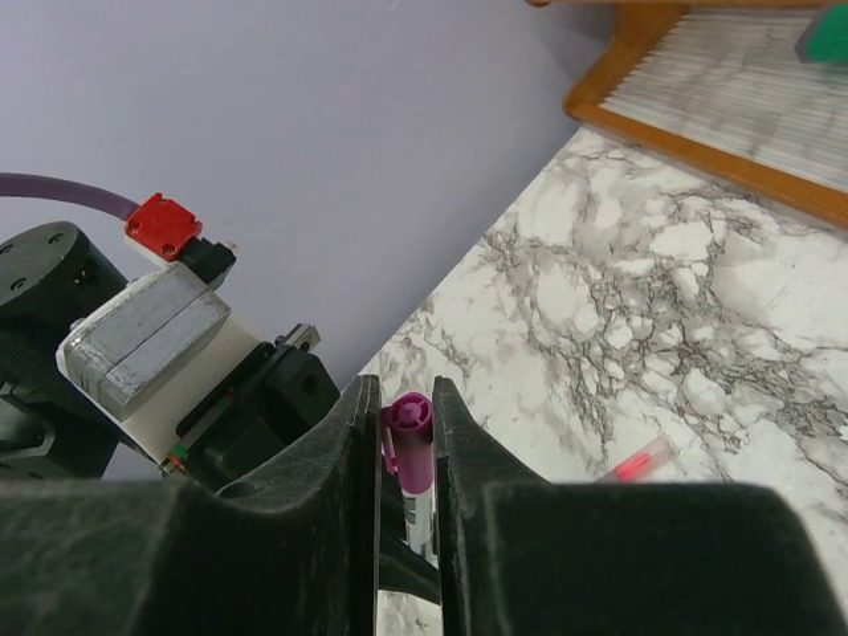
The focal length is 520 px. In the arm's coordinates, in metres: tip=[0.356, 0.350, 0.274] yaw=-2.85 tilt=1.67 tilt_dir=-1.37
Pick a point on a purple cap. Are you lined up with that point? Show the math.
Purple cap: pixel (407, 420)
Spot straight below the gripper: (741, 619)
Gap right in the image ≈ 0.005 m (measured in the arm's xy plane; from this camera angle, the point appears left of the landing spot)
Gap up in the image ≈ -0.015 m (measured in the arm's xy plane; from this camera angle, the point appears above the landing spot)
Image right, in the arm's axes = (cos(yaw), sin(yaw)) = (cos(-2.85), sin(-2.85)) = (-0.958, -0.287)
Image up, in the arm's axes = (-sin(yaw), cos(yaw)) = (0.287, -0.958)
Move = gap right × image right + gap up × image up = 0.005 × (-0.958, -0.287) + (-0.015) × (0.287, -0.958) = (-0.009, 0.013) m
New position = tip + move = (0.356, 0.350) + (-0.009, 0.013) = (0.347, 0.363) m
Distance to move = √((-0.009)² + 0.013²) = 0.016 m
Lined up (within 0.02 m)? 0.016 < 0.02, so yes
